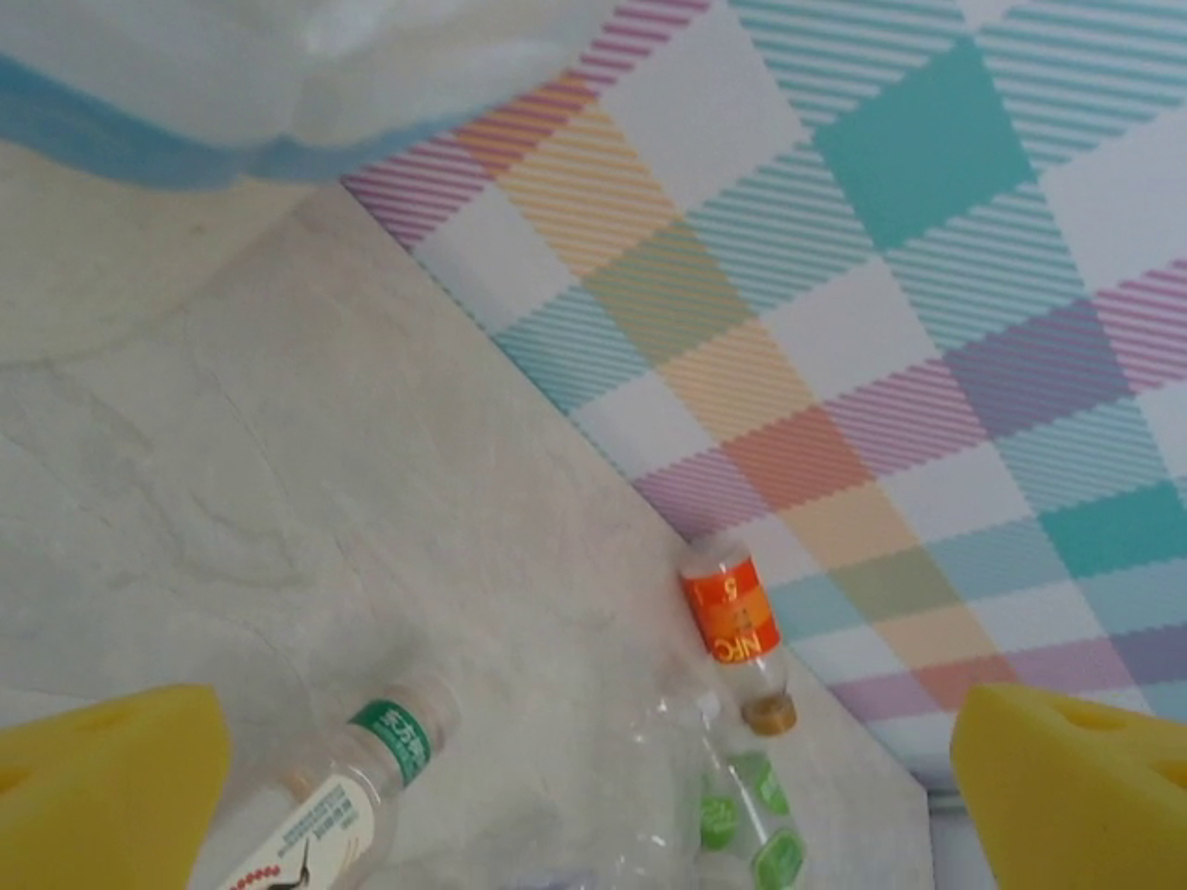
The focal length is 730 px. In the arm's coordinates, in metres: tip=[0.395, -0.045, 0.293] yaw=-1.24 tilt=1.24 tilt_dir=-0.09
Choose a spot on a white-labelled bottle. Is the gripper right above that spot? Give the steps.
White-labelled bottle: pixel (316, 826)
Where the gripper would land: left of the picture
Offset right in the picture ≈ 0.090 m
Offset up in the picture ≈ 0.010 m
Picture right, in the arm's axes = (cos(yaw), sin(yaw)) = (cos(-1.24), sin(-1.24)) = (0.325, -0.946)
Picture up, in the arm's axes = (-sin(yaw), cos(yaw)) = (0.946, 0.325)
Move = offset right × picture right + offset up × picture up = 0.090 × (0.325, -0.946) + 0.010 × (0.946, 0.325) = (0.039, -0.082) m
New position = tip + move = (0.395, -0.045) + (0.039, -0.082) = (0.434, -0.127) m
Distance to move = √(0.039² + (-0.082)²) = 0.091 m
Lined up (within 0.02 m)? 0.091 ≥ 0.02, so no
